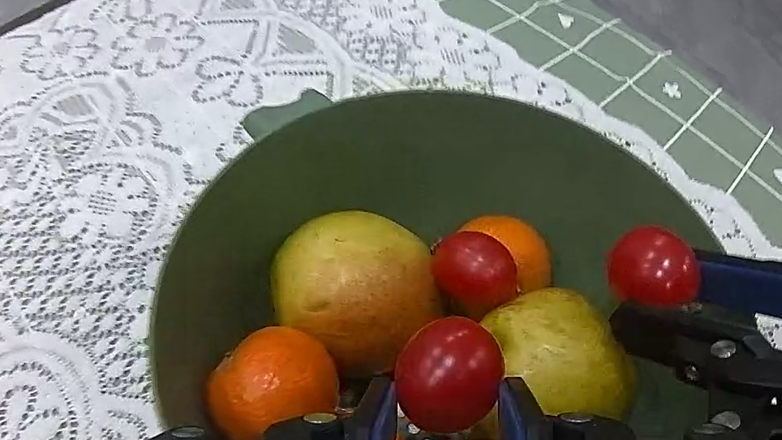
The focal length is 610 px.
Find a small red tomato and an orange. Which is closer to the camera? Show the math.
Small red tomato: at (449, 372), depth ≈ 14.8 cm
Orange: at (281, 375), depth ≈ 17.5 cm
Comparison: 14.8 < 17.5
Answer: small red tomato
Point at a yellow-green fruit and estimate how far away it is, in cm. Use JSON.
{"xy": [556, 342], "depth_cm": 19.8}
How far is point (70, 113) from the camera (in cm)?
30.1
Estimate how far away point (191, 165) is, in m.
0.294
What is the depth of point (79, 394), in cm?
21.4
